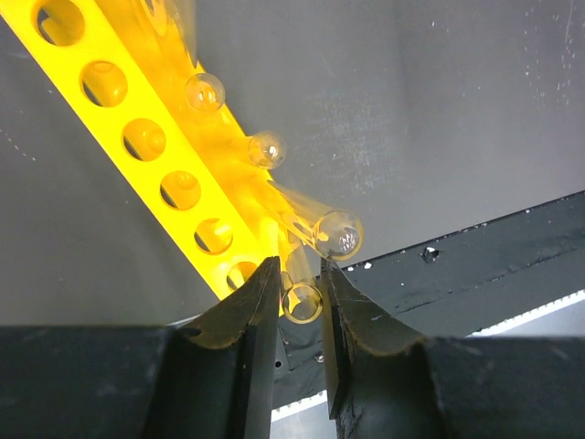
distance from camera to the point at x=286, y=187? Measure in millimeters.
Depth: 302 millimeters.
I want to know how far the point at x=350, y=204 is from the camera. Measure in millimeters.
Estimated at 320 millimeters.
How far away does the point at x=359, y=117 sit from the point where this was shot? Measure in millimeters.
About 306 millimeters.
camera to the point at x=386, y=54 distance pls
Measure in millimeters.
It's 300 millimeters away.
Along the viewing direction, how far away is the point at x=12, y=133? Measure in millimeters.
Roughly 245 millimeters.
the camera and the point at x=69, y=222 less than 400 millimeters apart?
Yes
